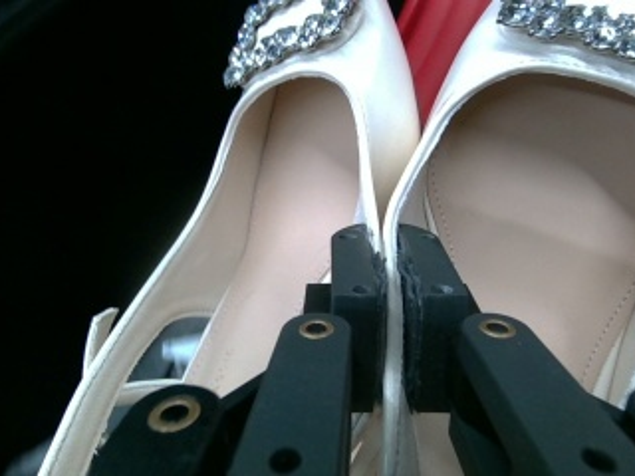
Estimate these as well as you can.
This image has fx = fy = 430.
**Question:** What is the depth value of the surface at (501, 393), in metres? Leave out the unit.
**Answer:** 0.054

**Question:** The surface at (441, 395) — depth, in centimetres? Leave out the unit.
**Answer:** 7.8

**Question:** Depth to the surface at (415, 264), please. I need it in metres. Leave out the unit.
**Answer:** 0.084

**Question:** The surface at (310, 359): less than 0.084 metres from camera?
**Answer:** yes

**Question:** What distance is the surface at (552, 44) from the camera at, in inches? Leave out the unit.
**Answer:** 4.2

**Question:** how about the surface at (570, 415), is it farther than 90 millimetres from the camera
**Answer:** no

